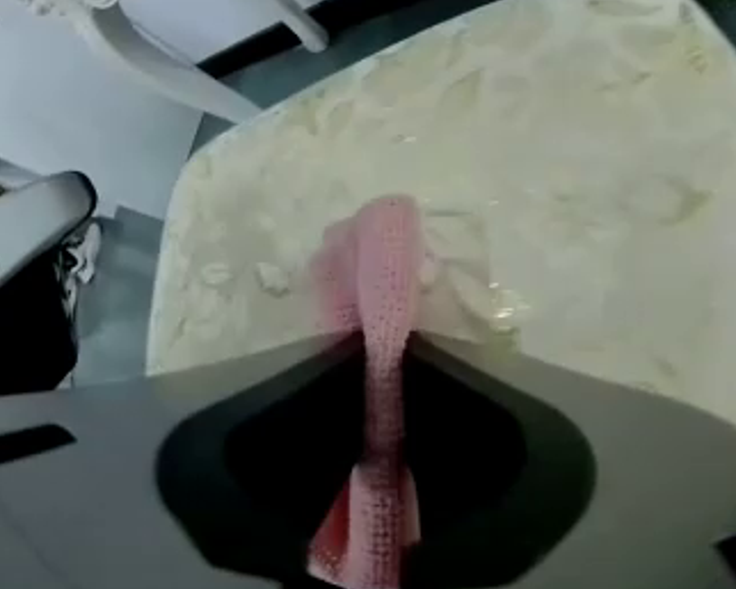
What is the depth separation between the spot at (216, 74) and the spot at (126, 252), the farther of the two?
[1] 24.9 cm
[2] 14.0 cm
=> [1] 24.9 cm
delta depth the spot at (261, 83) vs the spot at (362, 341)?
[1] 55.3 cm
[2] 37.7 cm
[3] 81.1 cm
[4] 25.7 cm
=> [3] 81.1 cm
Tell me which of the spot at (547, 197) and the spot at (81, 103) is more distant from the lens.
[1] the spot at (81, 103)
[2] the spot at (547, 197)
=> [1] the spot at (81, 103)
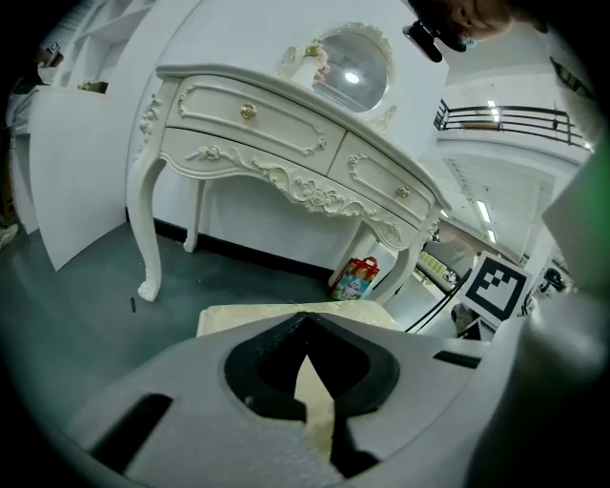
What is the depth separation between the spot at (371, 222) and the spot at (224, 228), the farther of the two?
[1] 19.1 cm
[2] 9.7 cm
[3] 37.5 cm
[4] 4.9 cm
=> [3] 37.5 cm
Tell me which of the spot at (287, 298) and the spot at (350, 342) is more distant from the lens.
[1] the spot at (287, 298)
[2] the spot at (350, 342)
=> [1] the spot at (287, 298)
